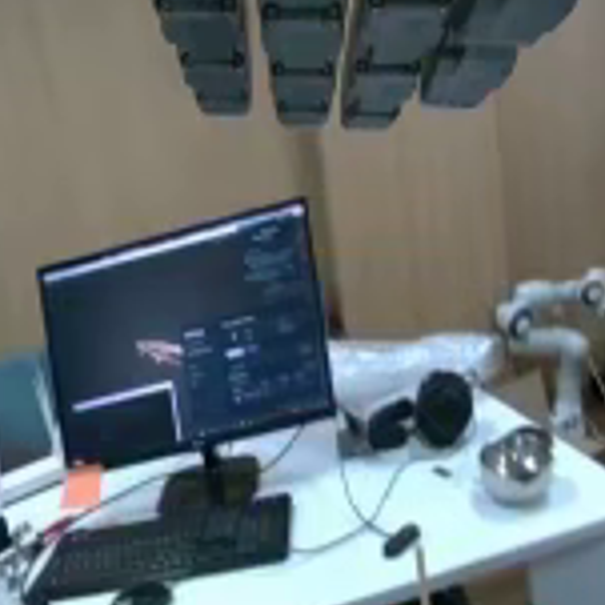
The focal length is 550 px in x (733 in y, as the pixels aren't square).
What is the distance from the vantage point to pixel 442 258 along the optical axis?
2689mm

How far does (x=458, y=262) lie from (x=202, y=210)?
4.197ft

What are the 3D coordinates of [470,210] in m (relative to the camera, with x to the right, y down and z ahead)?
(0.794, -0.326, 2.682)

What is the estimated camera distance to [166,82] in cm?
270.0

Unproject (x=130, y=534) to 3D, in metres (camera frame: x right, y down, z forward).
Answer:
(-0.316, 0.322, 0.973)

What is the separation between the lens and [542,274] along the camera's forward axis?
3.149 m

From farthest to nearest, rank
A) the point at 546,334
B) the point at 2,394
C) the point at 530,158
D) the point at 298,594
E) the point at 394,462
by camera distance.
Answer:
the point at 530,158, the point at 546,334, the point at 2,394, the point at 394,462, the point at 298,594

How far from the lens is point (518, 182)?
3.088 m

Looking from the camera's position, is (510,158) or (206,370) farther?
(510,158)

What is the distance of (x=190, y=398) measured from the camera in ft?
3.509

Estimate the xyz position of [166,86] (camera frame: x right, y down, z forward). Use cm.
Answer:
(-67.2, -80.0, 270.2)

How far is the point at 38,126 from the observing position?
264.2 cm

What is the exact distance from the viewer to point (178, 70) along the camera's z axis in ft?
8.861

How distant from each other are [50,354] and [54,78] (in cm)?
193.2

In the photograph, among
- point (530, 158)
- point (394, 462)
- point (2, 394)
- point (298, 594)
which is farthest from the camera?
point (530, 158)

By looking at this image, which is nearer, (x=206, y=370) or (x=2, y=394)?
(x=206, y=370)

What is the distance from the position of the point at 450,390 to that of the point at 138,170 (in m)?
2.086

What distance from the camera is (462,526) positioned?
2.761 ft

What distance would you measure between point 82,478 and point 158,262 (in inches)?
14.09

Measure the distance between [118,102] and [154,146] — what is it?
0.232 metres

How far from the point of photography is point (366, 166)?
261.9 cm

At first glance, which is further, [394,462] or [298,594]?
[394,462]

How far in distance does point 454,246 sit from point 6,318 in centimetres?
225.8
